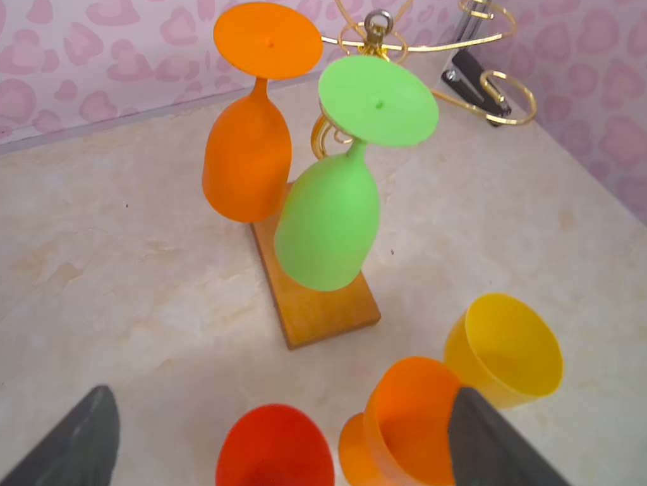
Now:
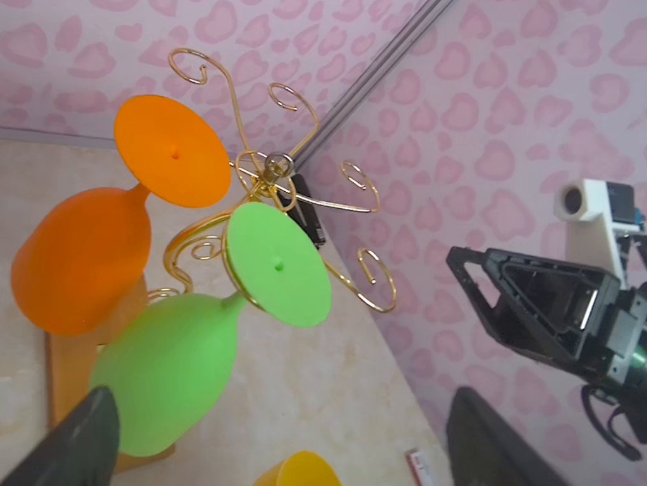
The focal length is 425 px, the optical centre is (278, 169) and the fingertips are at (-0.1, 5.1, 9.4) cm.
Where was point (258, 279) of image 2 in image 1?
[356, 119]
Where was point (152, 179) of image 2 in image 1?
[258, 69]
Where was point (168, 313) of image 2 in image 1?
[309, 177]
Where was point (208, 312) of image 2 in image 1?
[338, 165]
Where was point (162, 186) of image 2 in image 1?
[266, 72]
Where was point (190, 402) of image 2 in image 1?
[346, 243]
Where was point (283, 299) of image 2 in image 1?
[385, 129]
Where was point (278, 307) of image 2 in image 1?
[380, 135]
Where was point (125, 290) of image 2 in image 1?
[282, 175]
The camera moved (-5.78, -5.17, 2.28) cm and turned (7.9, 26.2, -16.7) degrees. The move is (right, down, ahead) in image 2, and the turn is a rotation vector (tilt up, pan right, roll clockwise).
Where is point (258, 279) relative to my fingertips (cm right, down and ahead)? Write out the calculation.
In image 1: (356, 119)
Lens distortion: small, but non-square pixels can throw off triangulation
Estimated depth ≈ 22.4 cm
Right of the camera ≈ -1.1 cm
Down from the camera ≈ 5.5 cm
Offset = (right, down, depth) - fingertips = (-1.1, 5.5, 22.4) - (-0.1, 5.1, 9.4) = (-1.0, 0.4, 13.0) cm
Is that point where the fingertips would close? no
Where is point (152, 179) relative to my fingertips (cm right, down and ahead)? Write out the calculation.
In image 1: (258, 69)
Lens distortion: small
Corrected for the turn = (258, 69) rotated by (-7.9, -26.2, 16.7) degrees = (76, 89)
Shift in y = 89 - 179 = -90 px
Pixels from centre = 89 - 169 = -80 px
Depth = (focal length · move down - pixels from centre · move ahead) / shift = (425 · (-5.17) - (-80) · 2.28) / (-90) = (-2197.25 - (-182.4)) / (-90) = -2014.85 / (-90) = 22.4 cm
Right of the camera = (x - centre x) · depth / focal length = (152 - 278) · 22.4 / 425 = -6.6 cm
Down from the camera = (y - centre y) · depth / focal length = (179 - 169) · 22.4 / 425 = 0.5 cm
Offset = (right, down, depth) - fingertips = (-6.6, 0.5, 22.4) - (-0.1, 5.1, 9.4) = (-6.5, -4.6, 13.0) cm
Is that point where the fingertips would close? no
